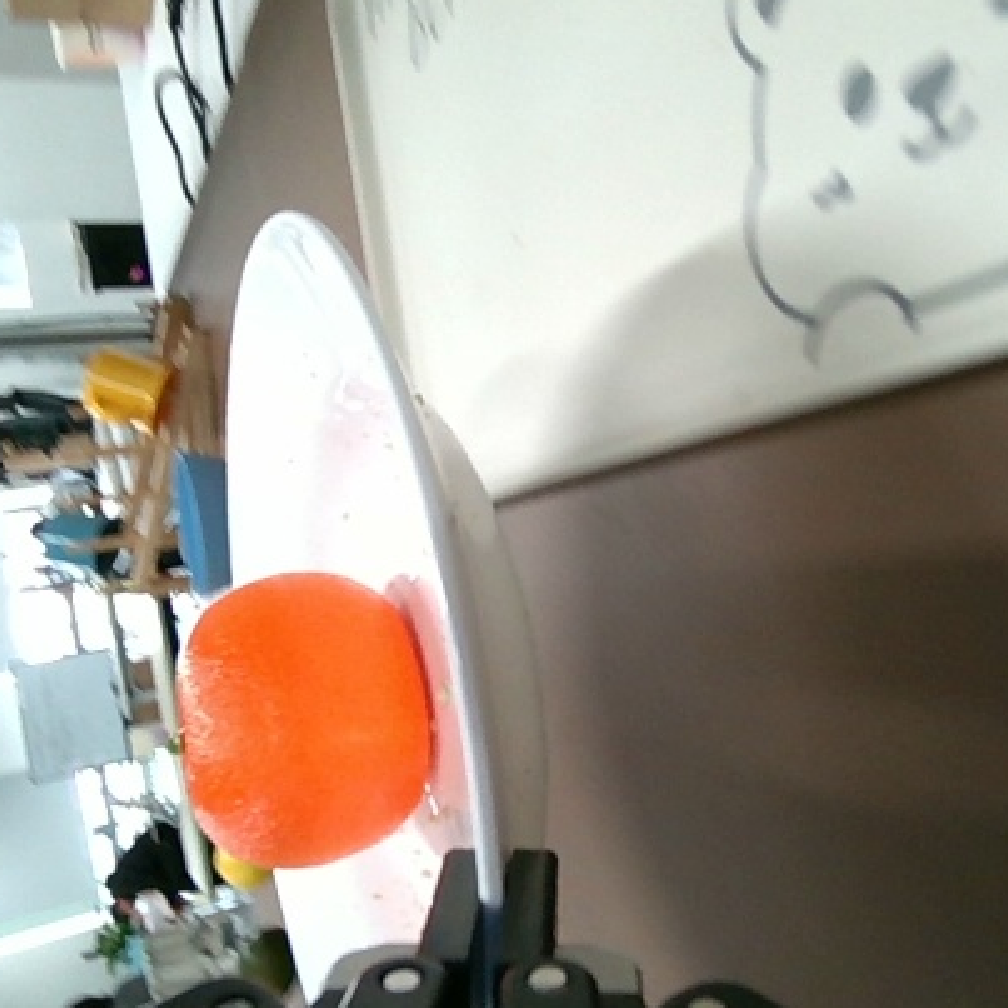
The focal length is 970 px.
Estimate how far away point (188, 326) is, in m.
1.015
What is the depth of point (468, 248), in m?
0.376
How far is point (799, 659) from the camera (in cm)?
24.4
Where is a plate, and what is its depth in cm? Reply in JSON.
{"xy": [353, 481], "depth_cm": 25.4}
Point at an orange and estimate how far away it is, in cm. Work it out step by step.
Location: (303, 704)
Opposite edges: (291, 573), (317, 862)
Size in pixels = √((317 - 291)² + (862 - 573)²) = 290 px
Real size ≈ 6.6 cm
Depth = focal length × real size / size in pixels = 970 × 6.6 / 290 = 22.1 cm
